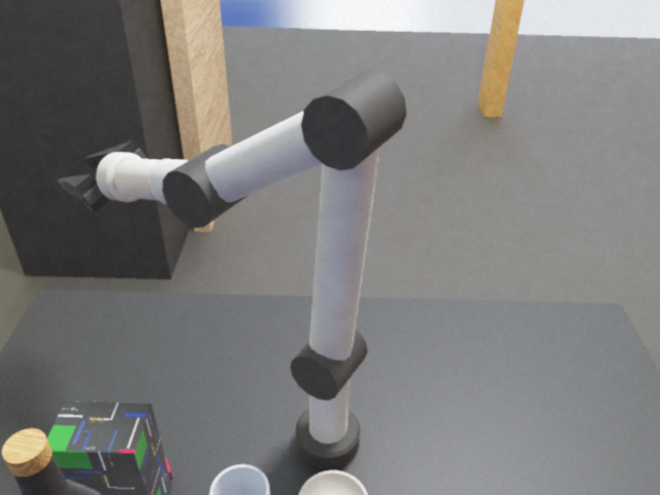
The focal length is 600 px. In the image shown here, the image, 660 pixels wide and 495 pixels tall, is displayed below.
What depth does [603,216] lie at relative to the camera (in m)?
2.602

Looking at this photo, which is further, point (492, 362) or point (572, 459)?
point (492, 362)

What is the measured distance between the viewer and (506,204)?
8.743 ft

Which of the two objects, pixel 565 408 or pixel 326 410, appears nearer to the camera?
pixel 326 410

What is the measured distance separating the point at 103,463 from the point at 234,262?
5.558 ft

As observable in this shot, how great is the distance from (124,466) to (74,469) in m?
0.054

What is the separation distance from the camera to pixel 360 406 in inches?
33.61

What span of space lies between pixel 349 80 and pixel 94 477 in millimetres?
483

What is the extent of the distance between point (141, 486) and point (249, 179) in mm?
349

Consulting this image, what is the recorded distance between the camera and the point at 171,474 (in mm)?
764

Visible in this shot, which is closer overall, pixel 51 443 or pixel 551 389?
pixel 51 443

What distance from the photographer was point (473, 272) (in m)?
2.266

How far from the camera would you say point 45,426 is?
0.821m

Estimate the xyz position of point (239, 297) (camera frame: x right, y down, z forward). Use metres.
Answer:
(-0.157, 0.087, 1.041)

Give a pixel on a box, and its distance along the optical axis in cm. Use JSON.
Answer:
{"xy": [110, 448], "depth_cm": 60.8}

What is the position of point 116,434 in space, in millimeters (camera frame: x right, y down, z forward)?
(-222, 194, 621)

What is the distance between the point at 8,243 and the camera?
237.0cm

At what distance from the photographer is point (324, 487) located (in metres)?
0.739
